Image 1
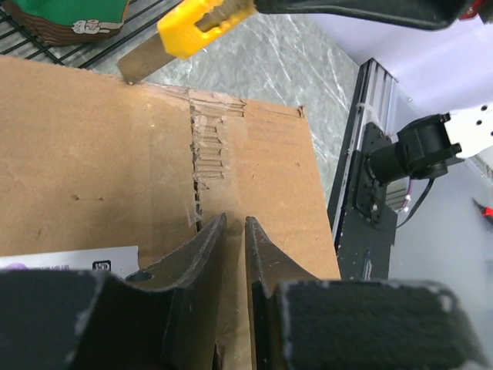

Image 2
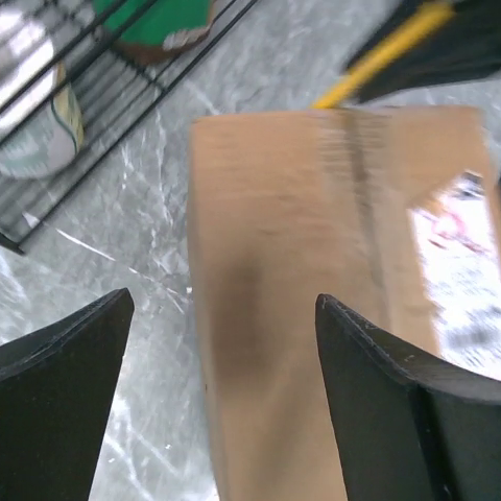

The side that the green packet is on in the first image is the left.
